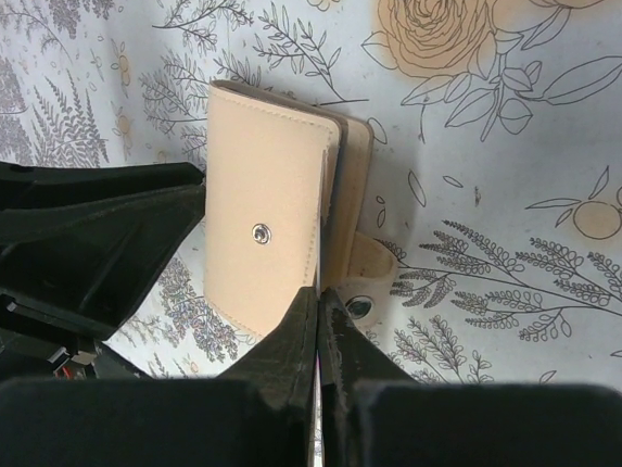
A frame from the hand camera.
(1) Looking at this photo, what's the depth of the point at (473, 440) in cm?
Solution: 3.0 cm
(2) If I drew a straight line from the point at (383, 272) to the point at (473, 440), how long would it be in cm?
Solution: 14.8 cm
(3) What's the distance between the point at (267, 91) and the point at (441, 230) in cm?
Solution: 9.3 cm
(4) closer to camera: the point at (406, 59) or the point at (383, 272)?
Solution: The point at (406, 59)
